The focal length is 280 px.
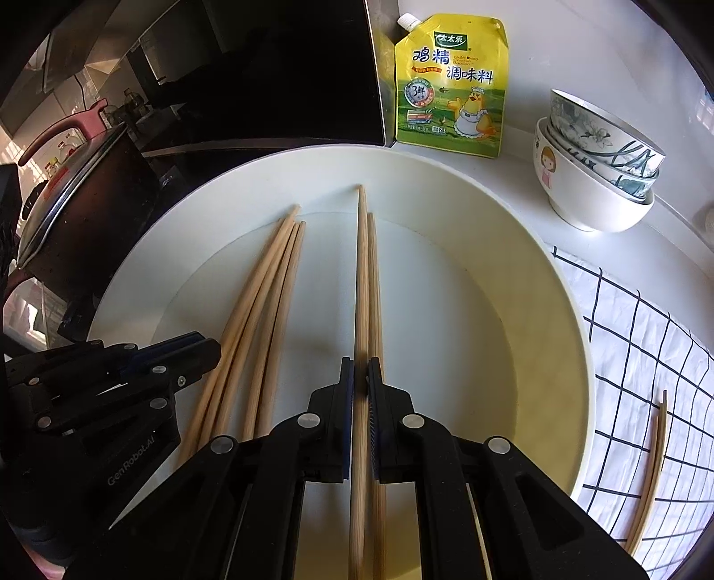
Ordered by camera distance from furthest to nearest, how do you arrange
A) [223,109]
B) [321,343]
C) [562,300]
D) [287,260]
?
[223,109], [287,260], [321,343], [562,300]

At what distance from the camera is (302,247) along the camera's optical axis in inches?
7.64

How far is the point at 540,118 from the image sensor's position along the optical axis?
0.203 meters

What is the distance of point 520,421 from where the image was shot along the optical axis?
0.118 m

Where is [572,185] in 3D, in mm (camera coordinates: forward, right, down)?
(154, 172, -95)

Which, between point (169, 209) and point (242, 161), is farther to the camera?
point (242, 161)

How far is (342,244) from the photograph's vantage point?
0.620ft

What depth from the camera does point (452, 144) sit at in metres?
0.265

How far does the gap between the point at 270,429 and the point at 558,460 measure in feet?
0.477

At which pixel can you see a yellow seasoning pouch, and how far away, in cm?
(451, 85), 21.4 cm

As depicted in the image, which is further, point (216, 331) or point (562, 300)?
point (216, 331)

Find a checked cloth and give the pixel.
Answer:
(634, 357)

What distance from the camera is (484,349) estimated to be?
5.66 inches

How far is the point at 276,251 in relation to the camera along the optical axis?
191 mm

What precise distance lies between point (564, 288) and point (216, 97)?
0.474 m

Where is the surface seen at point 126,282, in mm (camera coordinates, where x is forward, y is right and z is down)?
(149, -175, -16)

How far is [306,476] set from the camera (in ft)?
0.212

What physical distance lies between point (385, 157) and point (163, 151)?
65.7cm

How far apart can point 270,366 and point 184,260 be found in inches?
4.77
